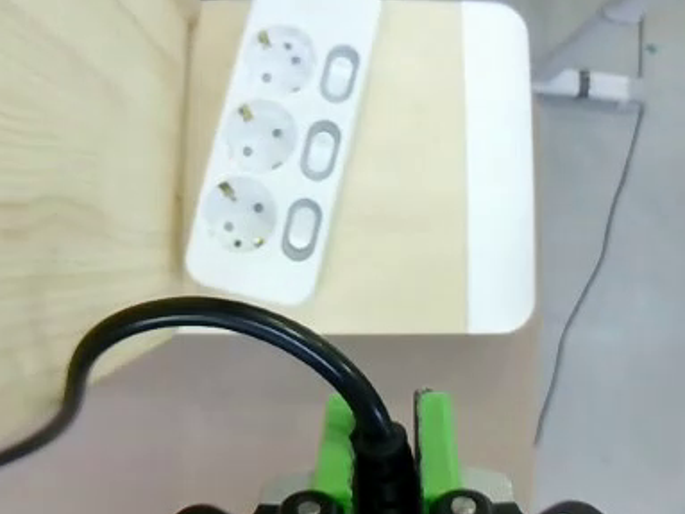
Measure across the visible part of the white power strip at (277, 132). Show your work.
Real span ≈ 7.0 cm
Endpoints: (221, 118), (349, 150)
Apparent span = √((349 - 221)² + (150 - 118)²) = 132 px
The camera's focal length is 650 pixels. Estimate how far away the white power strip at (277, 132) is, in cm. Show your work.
Depth = focal length · real span / apparent span = 650 · 7.0 / 132 = 34.5 cm
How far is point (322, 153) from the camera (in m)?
0.329
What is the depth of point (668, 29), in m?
1.354
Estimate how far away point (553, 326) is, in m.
1.358
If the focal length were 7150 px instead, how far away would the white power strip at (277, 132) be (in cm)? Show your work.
Depth = focal length · real span / apparent span = 7150 · 7.0 / 132 = 379.2 cm
